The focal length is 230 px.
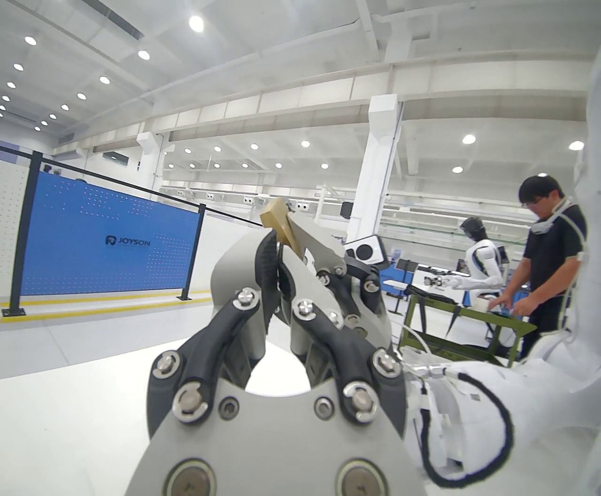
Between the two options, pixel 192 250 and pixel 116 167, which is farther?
pixel 116 167

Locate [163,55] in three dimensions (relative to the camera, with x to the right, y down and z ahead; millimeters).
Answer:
(-4030, -6462, 6976)

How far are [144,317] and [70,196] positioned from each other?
1.111 metres

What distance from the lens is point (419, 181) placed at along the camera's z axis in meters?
7.840

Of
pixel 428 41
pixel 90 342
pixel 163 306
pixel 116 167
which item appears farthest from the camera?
pixel 116 167

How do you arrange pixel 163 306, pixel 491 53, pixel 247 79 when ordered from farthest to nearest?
pixel 247 79 > pixel 491 53 > pixel 163 306

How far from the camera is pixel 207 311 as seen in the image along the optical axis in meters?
2.439

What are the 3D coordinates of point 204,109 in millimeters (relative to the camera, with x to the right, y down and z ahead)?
(-3243, -5658, 8801)

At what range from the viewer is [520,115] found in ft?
17.307

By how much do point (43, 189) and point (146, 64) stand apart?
8882 mm

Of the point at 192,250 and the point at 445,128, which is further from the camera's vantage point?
the point at 445,128

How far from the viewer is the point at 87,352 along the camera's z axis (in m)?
1.307

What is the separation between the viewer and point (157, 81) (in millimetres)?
8122

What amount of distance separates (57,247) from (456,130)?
8.950 meters

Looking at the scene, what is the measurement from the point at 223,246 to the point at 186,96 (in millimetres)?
9150

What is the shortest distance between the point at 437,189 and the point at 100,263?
9220mm

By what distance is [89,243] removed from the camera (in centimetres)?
175.4

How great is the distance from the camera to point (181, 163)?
955.4 centimetres

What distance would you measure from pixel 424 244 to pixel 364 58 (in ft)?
20.243

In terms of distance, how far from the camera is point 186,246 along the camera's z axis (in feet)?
8.287

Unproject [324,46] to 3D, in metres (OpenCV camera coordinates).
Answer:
(1.195, -6.177, 6.489)

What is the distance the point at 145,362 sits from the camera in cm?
50.4
